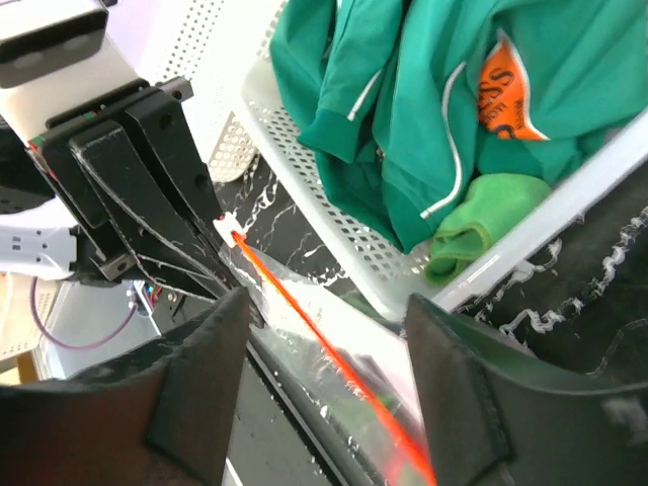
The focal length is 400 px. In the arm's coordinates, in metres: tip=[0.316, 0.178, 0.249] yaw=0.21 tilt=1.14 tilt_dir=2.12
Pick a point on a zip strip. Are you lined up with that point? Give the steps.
Zip strip: at (336, 354)
Where the gripper would land if it went straight down: (490, 304)
Error right in the image ≈ -0.010 m
Error up in the image ≈ -0.022 m
Image right, in the arm's axes = (cos(yaw), sin(yaw)) = (cos(0.21), sin(0.21)) = (0.978, 0.208)
Image up, in the arm's axes = (-sin(yaw), cos(yaw)) = (-0.208, 0.978)
Move = error right × image right + error up × image up = -0.010 × (0.978, 0.208) + (-0.022) × (-0.208, 0.978) = (-0.005, -0.024) m
Goal = tip + move = (0.316, 0.178) + (-0.005, -0.024) = (0.311, 0.154) m
Length of the move = √((-0.005)² + (-0.024)²) = 0.025 m
Lined up (within 0.02 m)? 0.025 ≥ 0.02, so no
